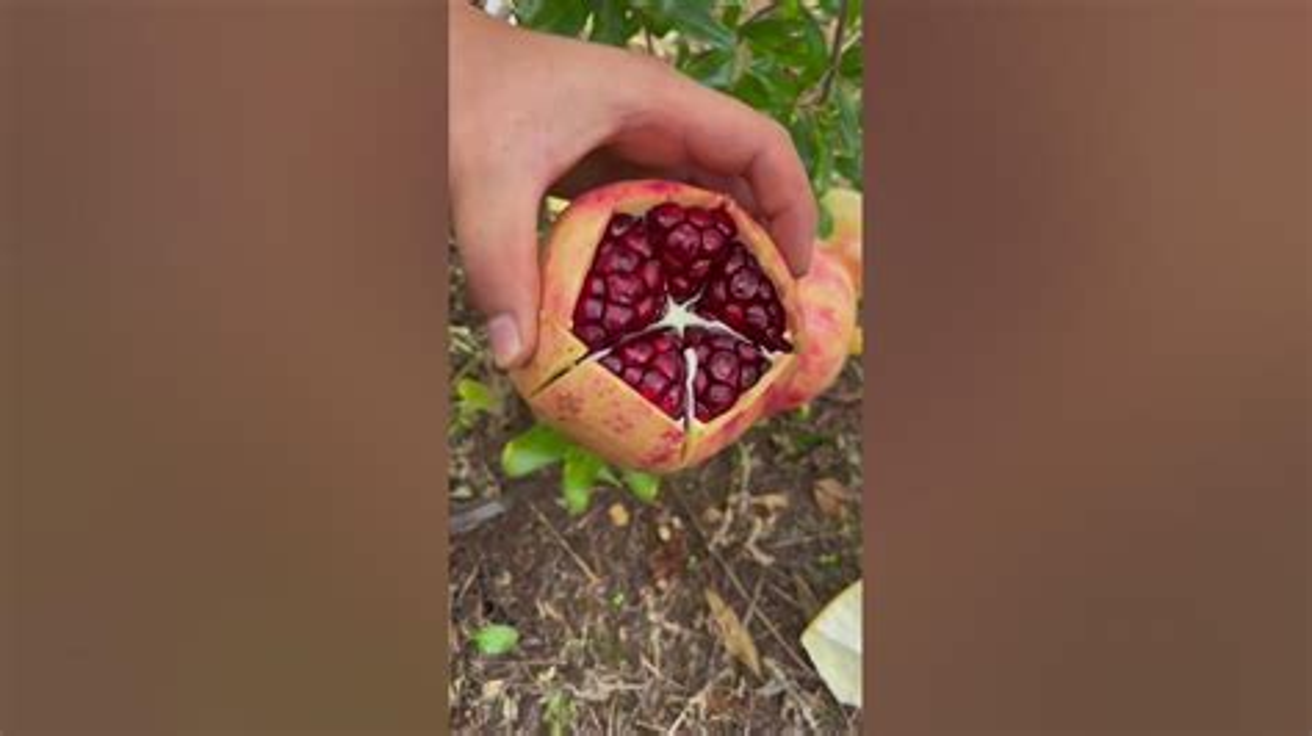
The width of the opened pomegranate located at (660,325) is 9 centimetres.
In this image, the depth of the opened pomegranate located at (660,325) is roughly 66 centimetres.
